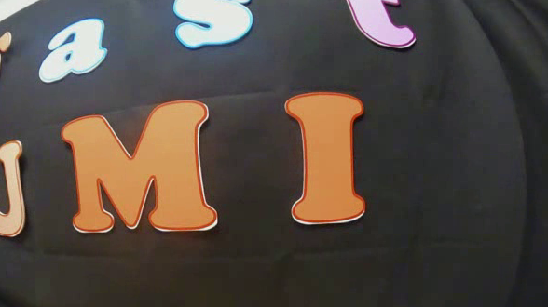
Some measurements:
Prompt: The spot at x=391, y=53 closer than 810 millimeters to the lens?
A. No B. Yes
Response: B

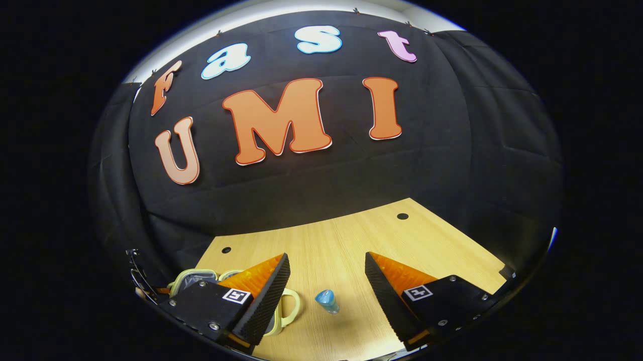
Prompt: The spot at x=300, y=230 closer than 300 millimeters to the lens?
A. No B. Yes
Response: A

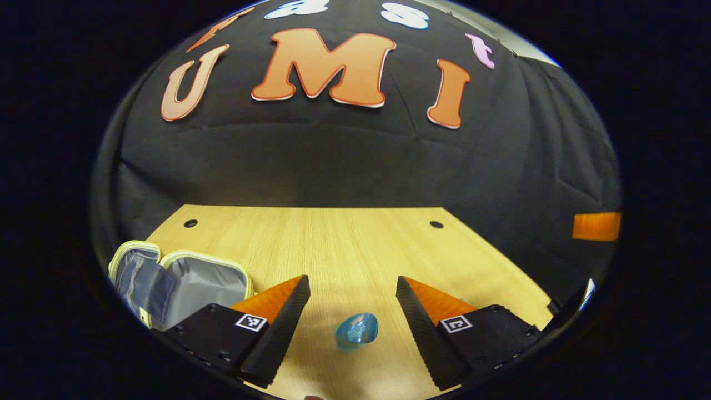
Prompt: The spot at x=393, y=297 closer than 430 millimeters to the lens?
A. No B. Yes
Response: B

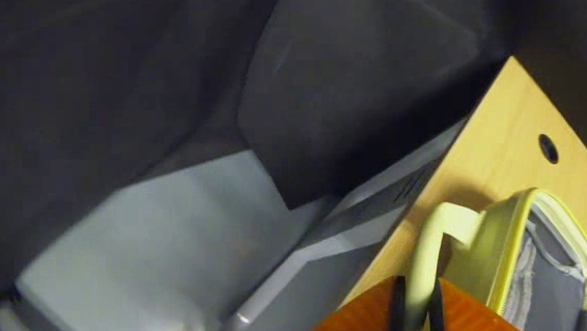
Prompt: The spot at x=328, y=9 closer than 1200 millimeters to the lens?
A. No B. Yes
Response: B

